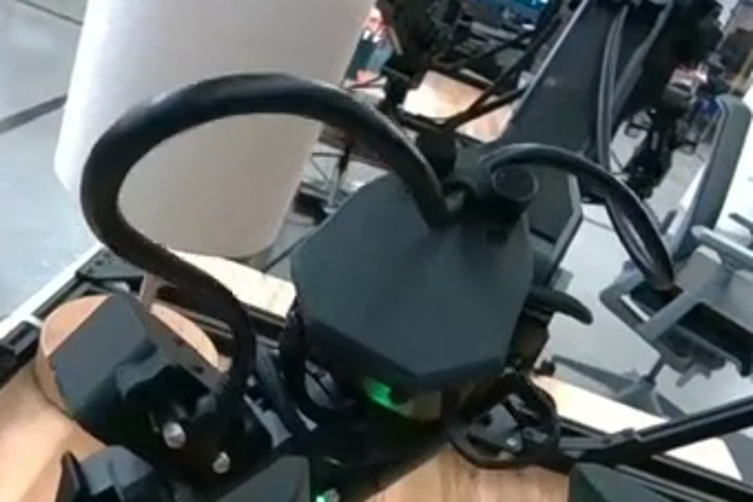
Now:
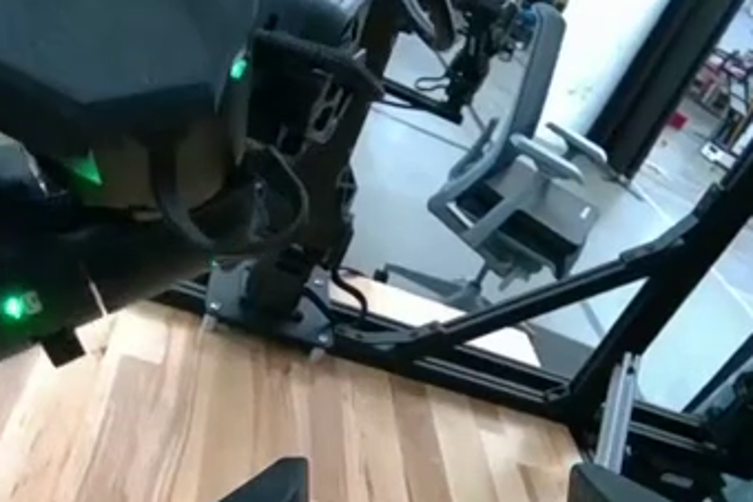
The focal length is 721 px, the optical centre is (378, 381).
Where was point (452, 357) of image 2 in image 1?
[648, 466]
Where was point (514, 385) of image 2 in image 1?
[716, 500]
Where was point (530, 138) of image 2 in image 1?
[711, 229]
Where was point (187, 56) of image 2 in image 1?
moved
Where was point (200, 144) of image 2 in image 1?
moved
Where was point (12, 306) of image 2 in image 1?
moved
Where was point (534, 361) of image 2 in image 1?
[736, 474]
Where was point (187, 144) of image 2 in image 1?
moved
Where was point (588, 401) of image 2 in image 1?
out of view
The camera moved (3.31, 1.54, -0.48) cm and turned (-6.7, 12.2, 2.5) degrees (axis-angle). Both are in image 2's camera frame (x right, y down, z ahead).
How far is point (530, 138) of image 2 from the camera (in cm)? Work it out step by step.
In image 1: (711, 229)
Lens distortion: small
Corrected for the turn = (711, 229) rotated by (6.7, -12.2, -2.5) degrees = (538, 141)
Disparity in x = 538 − 530 = 8 px, too small to triangulate
Depth by eye ≈ 227.0 cm
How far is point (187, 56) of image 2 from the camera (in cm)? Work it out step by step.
In image 1: it moved, so can't triangulate
Depth by eye ≈ 14.7 cm
